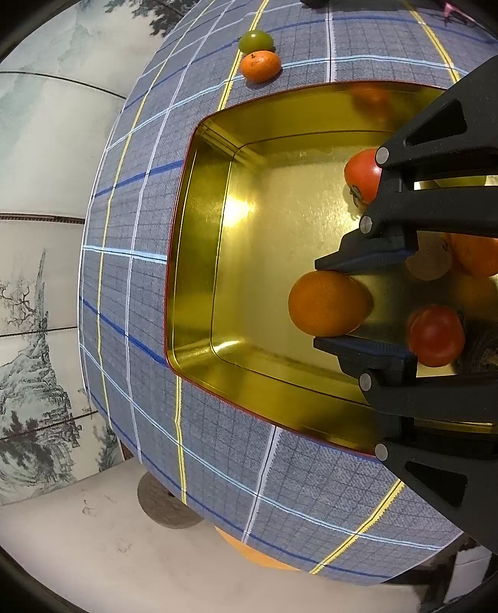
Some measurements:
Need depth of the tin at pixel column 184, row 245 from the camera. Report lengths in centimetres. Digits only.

14

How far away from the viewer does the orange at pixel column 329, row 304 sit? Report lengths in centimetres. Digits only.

10

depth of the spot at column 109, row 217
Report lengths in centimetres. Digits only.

29

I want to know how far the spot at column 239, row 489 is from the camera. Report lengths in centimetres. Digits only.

19

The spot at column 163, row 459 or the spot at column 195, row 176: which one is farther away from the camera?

spot at column 163, row 459

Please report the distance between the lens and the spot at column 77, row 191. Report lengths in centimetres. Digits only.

53

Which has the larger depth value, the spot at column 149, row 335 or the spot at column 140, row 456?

spot at column 140, row 456

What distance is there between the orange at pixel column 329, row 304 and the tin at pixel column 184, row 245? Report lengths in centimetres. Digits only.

10

